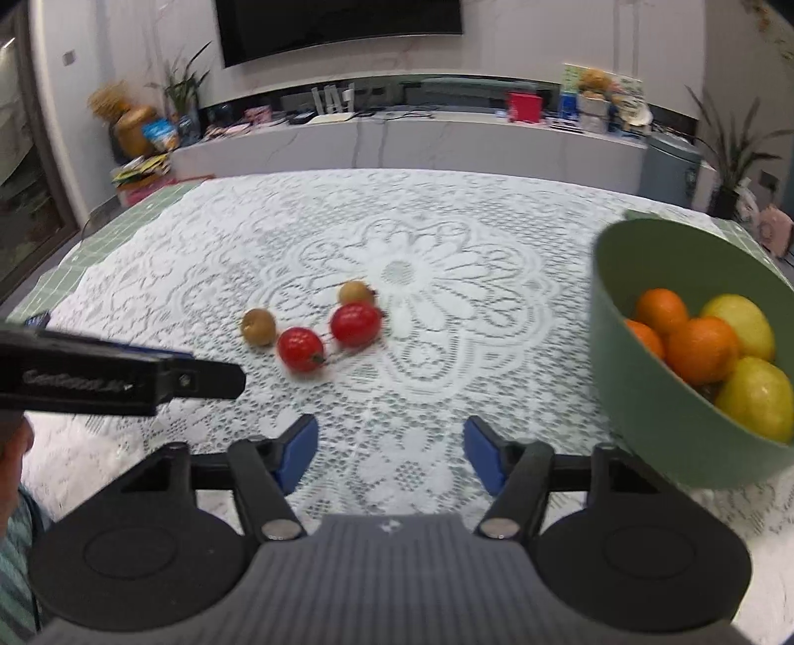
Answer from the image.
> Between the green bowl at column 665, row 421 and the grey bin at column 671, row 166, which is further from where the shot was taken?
grey bin
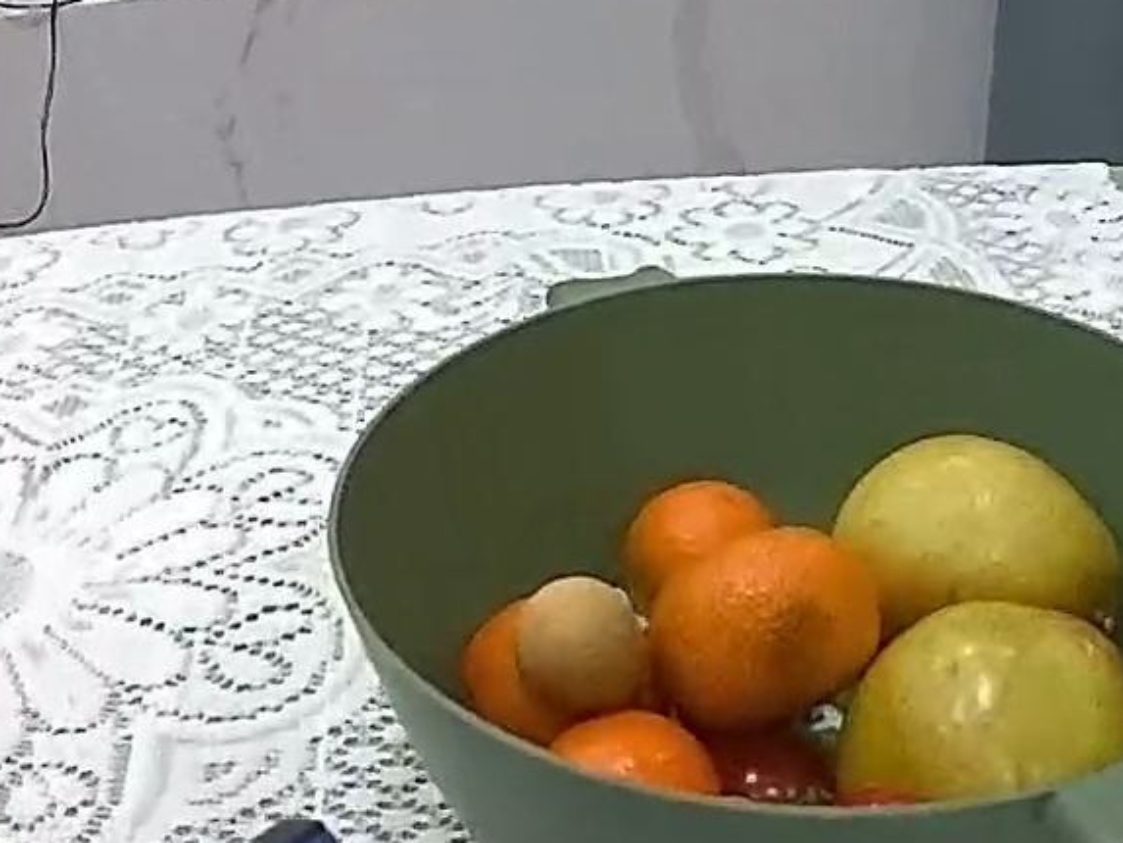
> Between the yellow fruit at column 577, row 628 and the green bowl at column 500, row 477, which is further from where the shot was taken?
green bowl
